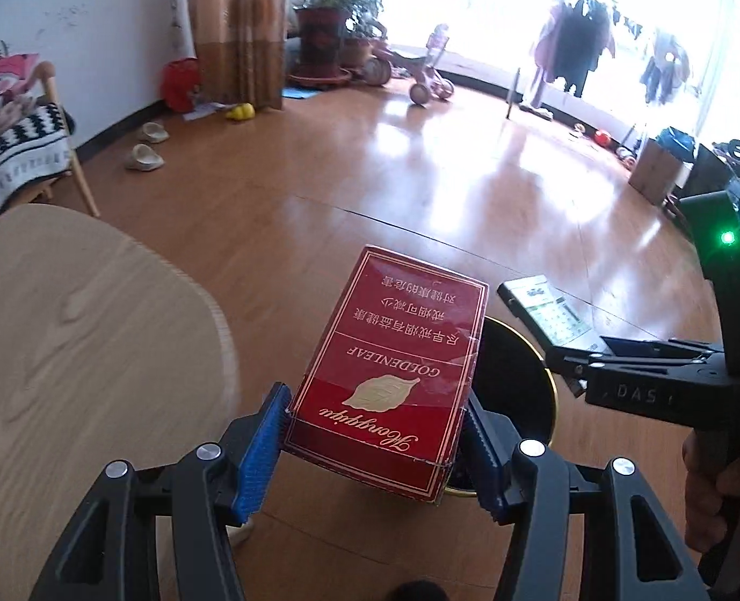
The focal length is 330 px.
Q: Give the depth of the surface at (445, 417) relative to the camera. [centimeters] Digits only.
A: 9.7
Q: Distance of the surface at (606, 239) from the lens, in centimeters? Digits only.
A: 109.7
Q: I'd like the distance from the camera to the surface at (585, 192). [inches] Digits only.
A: 53.9
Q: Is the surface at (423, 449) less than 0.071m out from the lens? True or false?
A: False
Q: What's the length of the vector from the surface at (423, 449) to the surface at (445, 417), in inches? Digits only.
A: 0.5
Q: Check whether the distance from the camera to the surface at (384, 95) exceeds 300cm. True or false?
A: False
